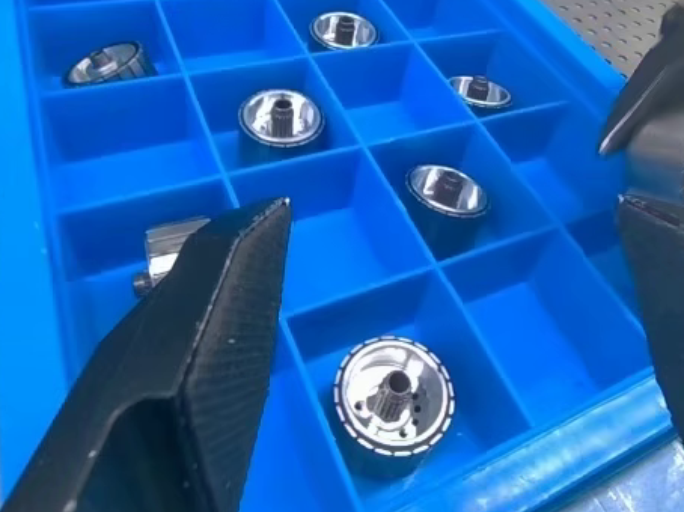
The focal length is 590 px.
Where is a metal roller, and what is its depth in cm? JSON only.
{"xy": [392, 387], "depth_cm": 16.3}
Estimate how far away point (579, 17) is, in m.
0.40
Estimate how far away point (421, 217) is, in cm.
22.0
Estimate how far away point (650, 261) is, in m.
0.09
